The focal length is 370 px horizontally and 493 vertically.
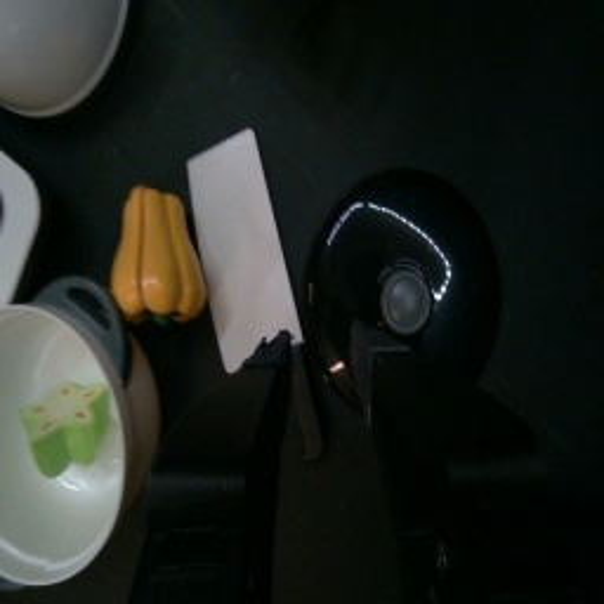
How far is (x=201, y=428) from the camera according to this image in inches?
3.23

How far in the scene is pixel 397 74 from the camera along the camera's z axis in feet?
0.700

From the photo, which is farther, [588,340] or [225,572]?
[588,340]

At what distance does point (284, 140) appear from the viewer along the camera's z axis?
0.227 metres

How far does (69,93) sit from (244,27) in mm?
106

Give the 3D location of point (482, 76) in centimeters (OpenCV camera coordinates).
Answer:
(10.1, -9.5, 20.5)

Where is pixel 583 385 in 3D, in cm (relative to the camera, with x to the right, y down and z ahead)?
(15.5, 3.4, 20.1)

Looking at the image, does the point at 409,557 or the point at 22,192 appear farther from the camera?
the point at 22,192

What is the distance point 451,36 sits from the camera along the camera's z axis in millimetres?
207

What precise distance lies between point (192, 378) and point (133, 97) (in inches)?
5.72

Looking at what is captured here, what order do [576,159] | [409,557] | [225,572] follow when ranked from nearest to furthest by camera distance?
[225,572], [409,557], [576,159]

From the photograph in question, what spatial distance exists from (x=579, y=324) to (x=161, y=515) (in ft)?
0.729

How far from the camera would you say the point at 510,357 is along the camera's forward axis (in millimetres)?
206

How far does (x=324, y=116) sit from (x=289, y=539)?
0.643ft

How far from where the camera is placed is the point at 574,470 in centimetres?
20.5

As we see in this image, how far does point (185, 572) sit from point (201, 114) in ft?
0.710

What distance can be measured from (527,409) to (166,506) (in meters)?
0.205

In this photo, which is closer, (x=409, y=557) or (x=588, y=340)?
(x=409, y=557)

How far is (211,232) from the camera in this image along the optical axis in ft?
0.775

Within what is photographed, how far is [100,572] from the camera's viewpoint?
26.0 centimetres

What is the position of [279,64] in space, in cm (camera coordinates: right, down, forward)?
(-1.3, -10.9, 22.6)

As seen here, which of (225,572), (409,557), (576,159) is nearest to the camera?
(225,572)

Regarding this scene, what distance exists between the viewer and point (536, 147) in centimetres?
20.1
